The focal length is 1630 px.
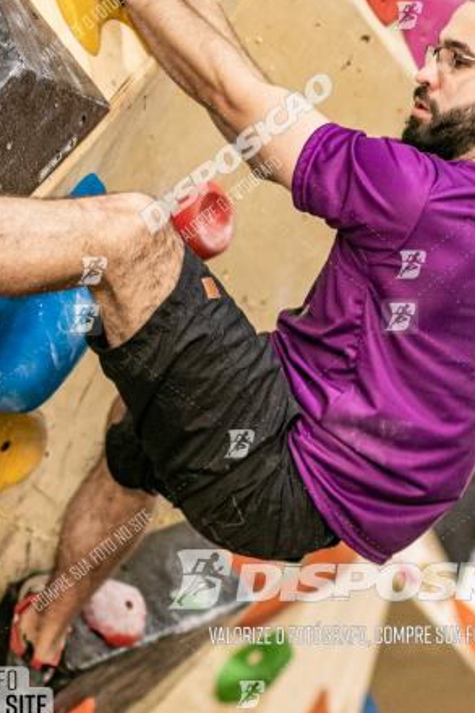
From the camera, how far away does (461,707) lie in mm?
5773

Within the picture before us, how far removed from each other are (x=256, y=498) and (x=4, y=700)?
983mm

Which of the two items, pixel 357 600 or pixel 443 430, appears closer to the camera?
pixel 443 430

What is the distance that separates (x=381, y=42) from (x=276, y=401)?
39.4 inches

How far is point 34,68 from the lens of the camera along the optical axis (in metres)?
2.58

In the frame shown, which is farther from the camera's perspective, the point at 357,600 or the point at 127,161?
the point at 357,600

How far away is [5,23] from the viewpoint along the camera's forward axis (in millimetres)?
2576

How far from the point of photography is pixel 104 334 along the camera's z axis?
2.67m

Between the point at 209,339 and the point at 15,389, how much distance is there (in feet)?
1.32

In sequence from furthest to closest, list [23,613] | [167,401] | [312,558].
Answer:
[312,558] > [23,613] > [167,401]

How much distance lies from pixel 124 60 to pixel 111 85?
0.07 metres

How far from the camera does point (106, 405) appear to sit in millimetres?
3374

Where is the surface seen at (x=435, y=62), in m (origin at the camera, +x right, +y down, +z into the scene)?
(0.34, -0.51, 2.82)

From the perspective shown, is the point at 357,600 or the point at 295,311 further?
the point at 357,600

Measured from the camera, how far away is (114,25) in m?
2.88

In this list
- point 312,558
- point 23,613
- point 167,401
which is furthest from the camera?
point 312,558

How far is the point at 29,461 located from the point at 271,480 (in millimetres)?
601

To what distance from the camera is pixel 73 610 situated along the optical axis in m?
3.32

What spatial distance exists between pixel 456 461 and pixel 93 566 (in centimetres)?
83

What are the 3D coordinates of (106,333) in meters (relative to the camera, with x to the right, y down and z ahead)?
(-0.21, -0.04, 2.65)

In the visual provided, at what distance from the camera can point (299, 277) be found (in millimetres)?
3628

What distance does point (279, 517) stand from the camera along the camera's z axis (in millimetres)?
2807

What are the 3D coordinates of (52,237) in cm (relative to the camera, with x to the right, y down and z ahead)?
(-28, -18, 244)
